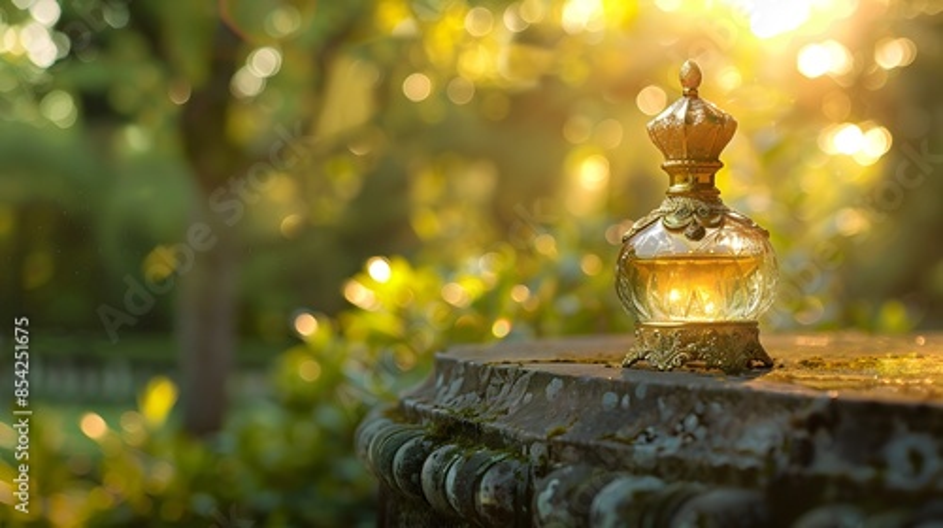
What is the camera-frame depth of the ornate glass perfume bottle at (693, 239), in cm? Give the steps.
Edge pixels: (689, 61), (679, 369)
Actual size across the line of sight: about 13.8 cm
Size in the image = sqrt((689 - 679)^2 + (369 - 61)^2) = 308 px
Focal length: about 1810 px
Distance = focal length * actual size / size in the image = 1810 * 13.8 / 308 = 81.1 cm
